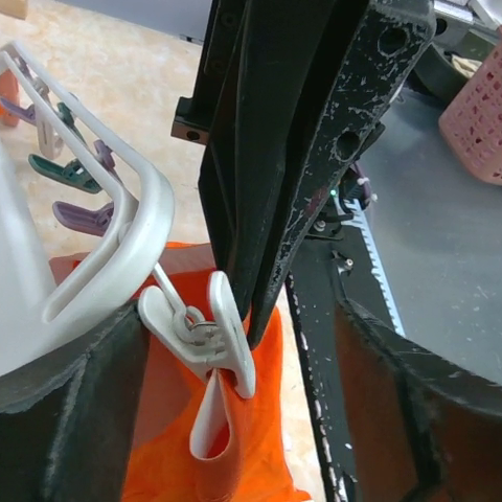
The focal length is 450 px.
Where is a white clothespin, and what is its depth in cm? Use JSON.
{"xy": [209, 345], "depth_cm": 15.1}
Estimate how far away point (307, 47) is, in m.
0.13
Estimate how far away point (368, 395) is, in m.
0.11
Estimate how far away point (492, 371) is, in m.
0.50
